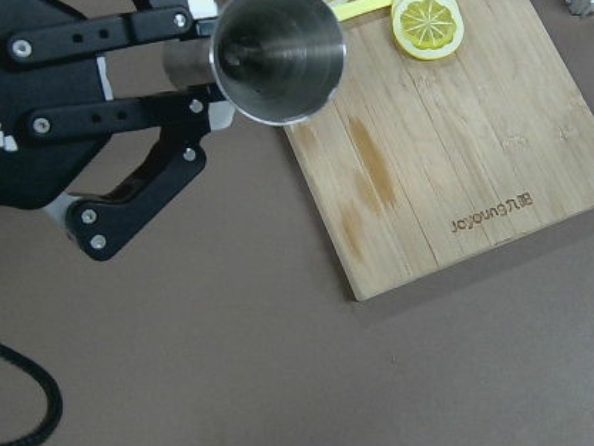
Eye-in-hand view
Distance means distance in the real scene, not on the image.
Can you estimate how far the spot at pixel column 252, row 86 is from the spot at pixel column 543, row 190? 31.8 cm
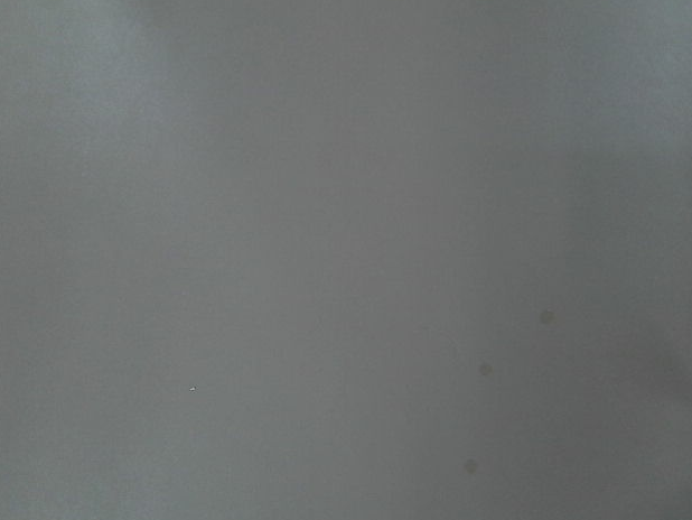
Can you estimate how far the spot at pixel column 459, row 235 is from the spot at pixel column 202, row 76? 26.0 cm
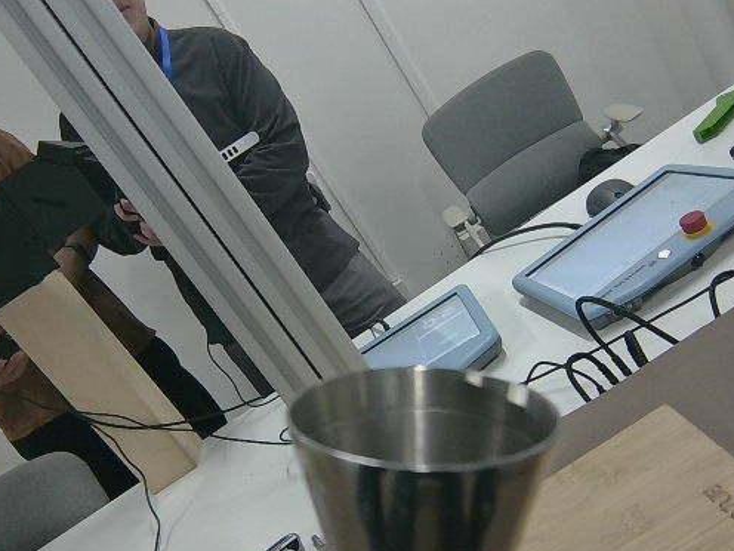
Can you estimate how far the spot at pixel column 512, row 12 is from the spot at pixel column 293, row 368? 221.8 cm
